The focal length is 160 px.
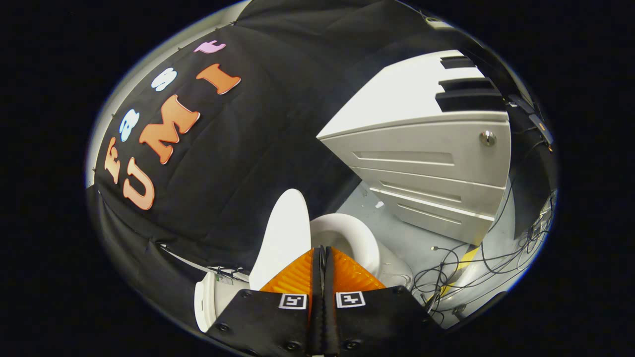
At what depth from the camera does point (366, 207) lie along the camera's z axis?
1.020 metres

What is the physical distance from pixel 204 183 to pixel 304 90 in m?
0.948

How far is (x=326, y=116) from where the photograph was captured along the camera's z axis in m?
1.039

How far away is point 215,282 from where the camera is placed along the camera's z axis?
1.300ft

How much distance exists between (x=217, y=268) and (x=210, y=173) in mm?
967

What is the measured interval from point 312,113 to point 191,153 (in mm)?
843

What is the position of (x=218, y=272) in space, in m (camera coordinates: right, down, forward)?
(-0.902, 0.872, 0.992)

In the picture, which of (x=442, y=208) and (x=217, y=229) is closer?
(x=442, y=208)

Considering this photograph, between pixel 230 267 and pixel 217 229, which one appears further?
pixel 230 267

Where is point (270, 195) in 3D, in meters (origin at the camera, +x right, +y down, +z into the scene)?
(-0.350, 0.082, 1.059)

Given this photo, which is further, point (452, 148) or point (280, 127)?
point (280, 127)

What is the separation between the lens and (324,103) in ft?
3.286

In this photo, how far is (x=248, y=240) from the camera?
43.21 inches

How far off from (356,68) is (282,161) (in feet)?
2.982

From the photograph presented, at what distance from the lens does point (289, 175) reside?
107.6 cm

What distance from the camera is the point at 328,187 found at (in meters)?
1.252

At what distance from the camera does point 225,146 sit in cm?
82.1
